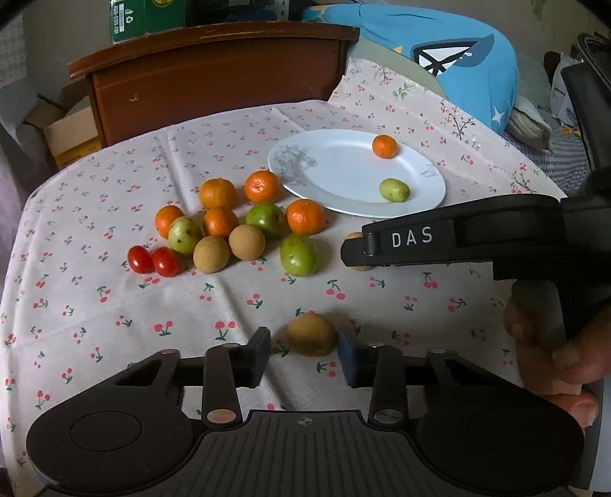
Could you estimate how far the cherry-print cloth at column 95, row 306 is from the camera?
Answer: Roughly 17.8 cm.
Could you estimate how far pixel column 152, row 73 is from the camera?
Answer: Roughly 31.7 cm.
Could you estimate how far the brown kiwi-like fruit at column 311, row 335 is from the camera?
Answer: Roughly 14.9 cm.
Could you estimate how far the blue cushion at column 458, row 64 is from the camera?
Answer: Roughly 27.6 cm.
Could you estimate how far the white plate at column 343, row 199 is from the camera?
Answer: Roughly 27.0 cm.
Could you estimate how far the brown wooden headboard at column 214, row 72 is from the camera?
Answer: Roughly 36.8 cm.
